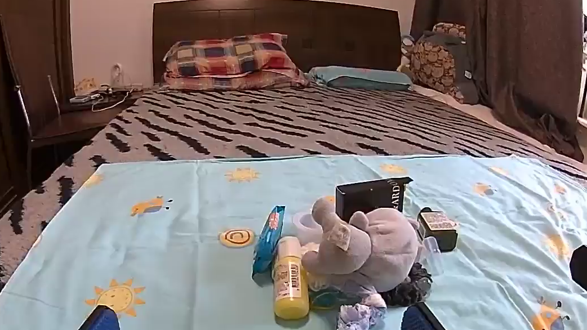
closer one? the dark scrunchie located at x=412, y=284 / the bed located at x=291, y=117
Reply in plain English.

From the camera's viewpoint, the closer of the dark scrunchie located at x=412, y=284 and the bed located at x=291, y=117 is the dark scrunchie.

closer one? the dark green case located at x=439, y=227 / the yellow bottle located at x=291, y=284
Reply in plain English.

From the camera's viewpoint, the closer of the dark green case located at x=439, y=227 and the yellow bottle located at x=291, y=284 is the yellow bottle.

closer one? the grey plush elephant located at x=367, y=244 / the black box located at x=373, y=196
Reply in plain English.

From the camera's viewpoint, the closer of the grey plush elephant located at x=367, y=244 and the black box located at x=373, y=196 is the grey plush elephant.

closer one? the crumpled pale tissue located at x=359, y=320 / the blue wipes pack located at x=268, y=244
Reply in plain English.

From the camera's viewpoint, the closer of the crumpled pale tissue located at x=359, y=320 and the blue wipes pack located at x=268, y=244 is the crumpled pale tissue.

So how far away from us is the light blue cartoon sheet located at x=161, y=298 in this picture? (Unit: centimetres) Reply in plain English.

The z-distance from the camera to the light blue cartoon sheet located at x=161, y=298 is 32.4 centimetres.

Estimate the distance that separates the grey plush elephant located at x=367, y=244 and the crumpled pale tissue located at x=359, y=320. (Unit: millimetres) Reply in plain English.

From the grey plush elephant located at x=367, y=244 to the crumpled pale tissue located at x=359, y=320 it is 64 millimetres.

